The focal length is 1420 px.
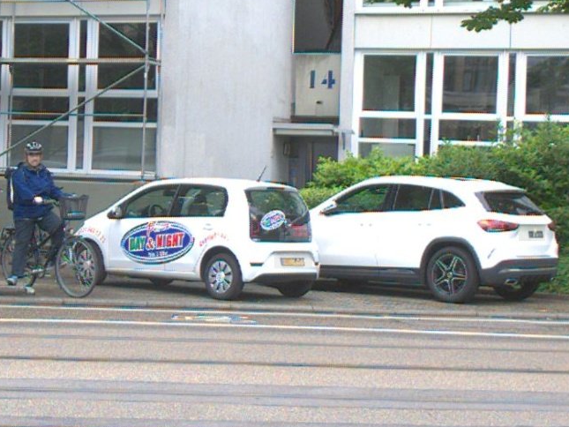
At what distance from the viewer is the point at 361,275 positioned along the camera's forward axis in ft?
65.4

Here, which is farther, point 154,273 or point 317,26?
point 317,26

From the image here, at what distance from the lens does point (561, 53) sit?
31692 millimetres

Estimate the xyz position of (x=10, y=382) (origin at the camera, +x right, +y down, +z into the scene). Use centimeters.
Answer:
(-195, 115, 1001)

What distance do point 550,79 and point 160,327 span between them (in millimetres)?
24766

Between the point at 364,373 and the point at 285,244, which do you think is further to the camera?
the point at 285,244

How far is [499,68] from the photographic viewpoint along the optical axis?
105 ft

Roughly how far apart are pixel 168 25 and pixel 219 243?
9430 millimetres

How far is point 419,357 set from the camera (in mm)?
12653

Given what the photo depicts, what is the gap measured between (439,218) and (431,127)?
43.9 ft

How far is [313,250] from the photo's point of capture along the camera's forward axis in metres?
18.6

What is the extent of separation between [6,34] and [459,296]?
12.4 metres

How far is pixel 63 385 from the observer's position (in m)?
9.98

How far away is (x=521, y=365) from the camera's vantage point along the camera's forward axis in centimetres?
1238

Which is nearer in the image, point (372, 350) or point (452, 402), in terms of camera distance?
point (452, 402)

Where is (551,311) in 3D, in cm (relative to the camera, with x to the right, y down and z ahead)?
(322, 114, 1788)

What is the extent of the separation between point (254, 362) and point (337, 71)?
22502 mm

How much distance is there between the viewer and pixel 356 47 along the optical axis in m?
32.9

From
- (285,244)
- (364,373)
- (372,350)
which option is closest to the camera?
(364,373)

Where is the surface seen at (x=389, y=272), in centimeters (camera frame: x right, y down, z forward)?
(141, 75, 1958)

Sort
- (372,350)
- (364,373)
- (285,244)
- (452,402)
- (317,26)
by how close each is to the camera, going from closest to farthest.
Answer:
(452,402) < (364,373) < (372,350) < (285,244) < (317,26)

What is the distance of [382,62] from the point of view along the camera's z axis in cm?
3573

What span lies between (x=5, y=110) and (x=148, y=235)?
386 inches
